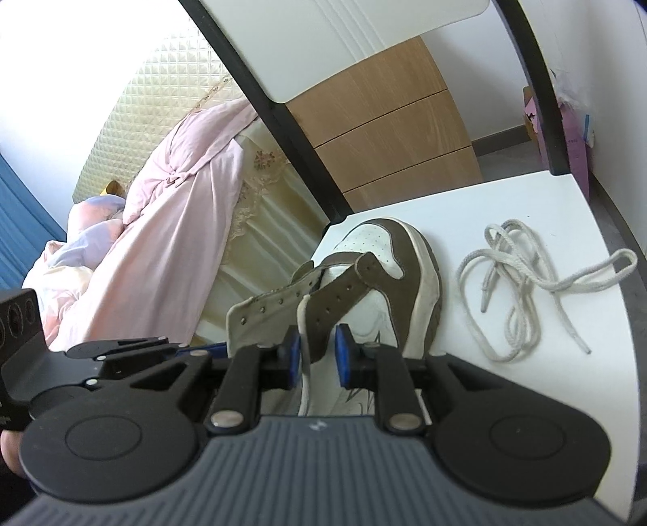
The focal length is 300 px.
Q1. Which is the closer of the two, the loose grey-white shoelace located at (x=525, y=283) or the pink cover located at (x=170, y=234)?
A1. the loose grey-white shoelace

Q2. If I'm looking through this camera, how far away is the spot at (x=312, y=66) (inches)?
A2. ~11.6in

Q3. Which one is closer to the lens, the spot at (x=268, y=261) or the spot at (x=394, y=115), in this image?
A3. the spot at (x=394, y=115)

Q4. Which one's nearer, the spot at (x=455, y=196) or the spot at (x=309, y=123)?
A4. the spot at (x=455, y=196)

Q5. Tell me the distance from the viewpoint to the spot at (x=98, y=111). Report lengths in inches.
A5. ~45.9in

